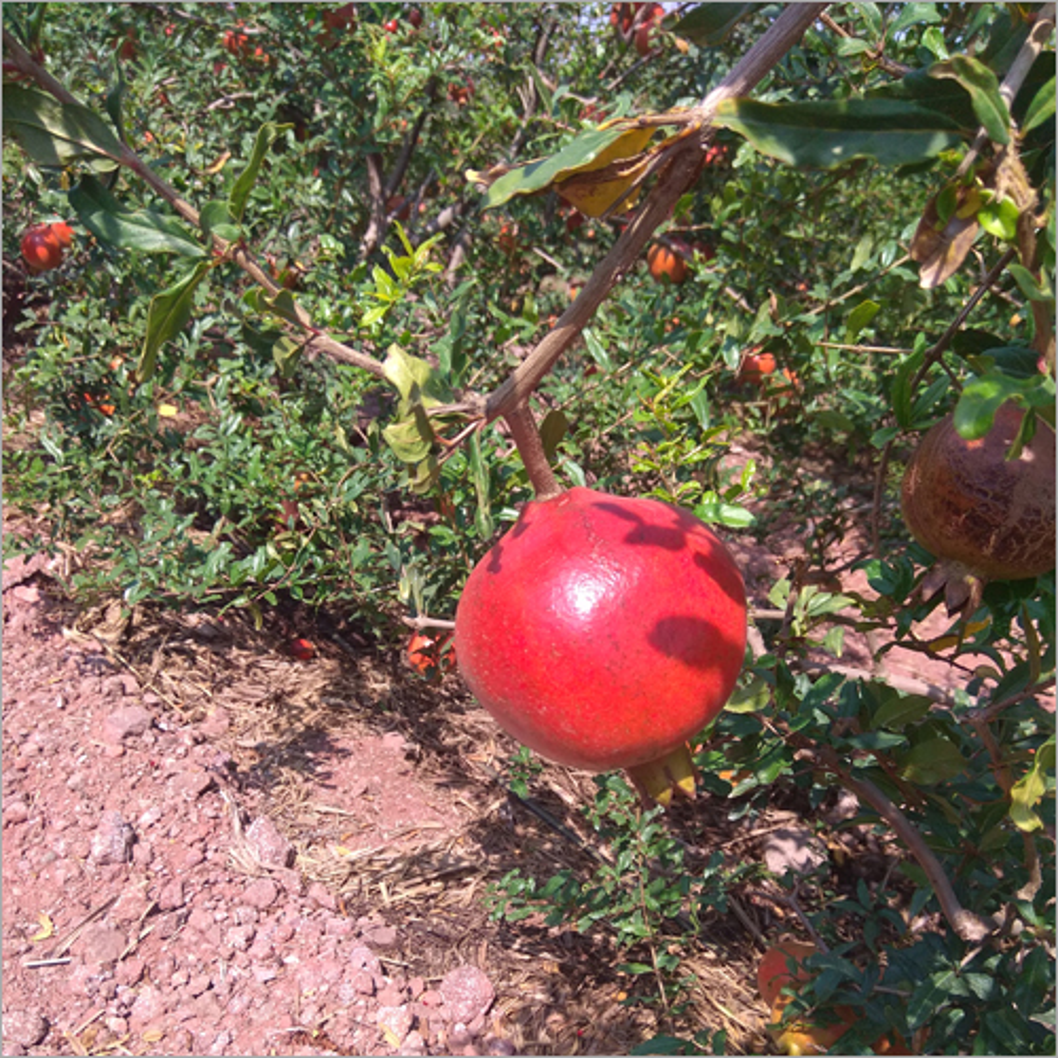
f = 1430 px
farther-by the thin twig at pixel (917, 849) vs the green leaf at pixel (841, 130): 22.4 centimeters
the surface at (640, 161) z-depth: 38.3 centimeters
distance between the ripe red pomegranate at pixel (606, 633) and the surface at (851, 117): 15.1 centimeters
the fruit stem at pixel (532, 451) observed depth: 41.8 centimeters
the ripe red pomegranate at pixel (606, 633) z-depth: 38.9 centimeters
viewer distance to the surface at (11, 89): 43.2 centimeters
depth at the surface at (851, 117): 37.4 centimeters
